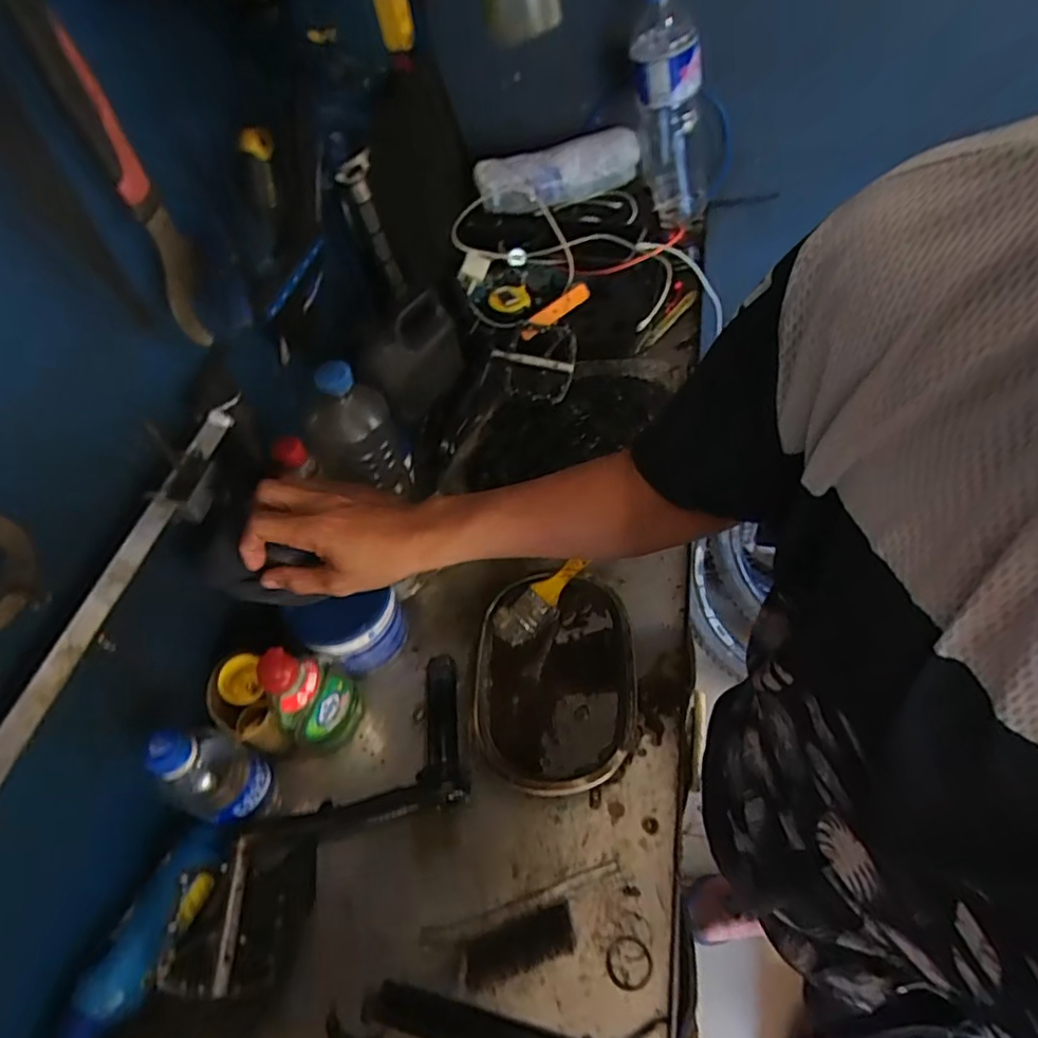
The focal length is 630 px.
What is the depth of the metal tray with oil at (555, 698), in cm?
61.4
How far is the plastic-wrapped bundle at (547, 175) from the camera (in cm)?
96.5
